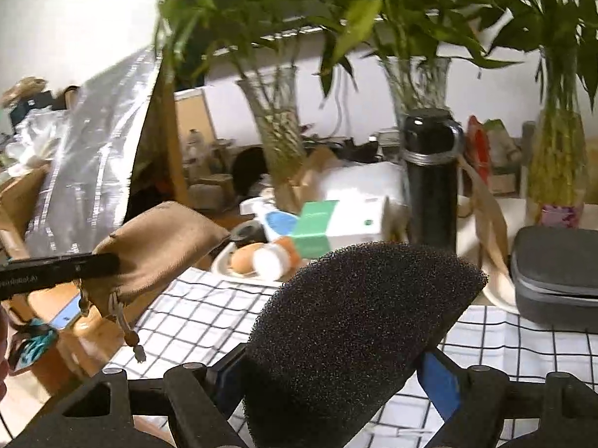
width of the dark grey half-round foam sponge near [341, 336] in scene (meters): 0.054
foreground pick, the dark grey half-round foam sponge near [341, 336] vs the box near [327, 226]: dark grey half-round foam sponge
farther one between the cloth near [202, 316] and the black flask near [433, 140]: cloth
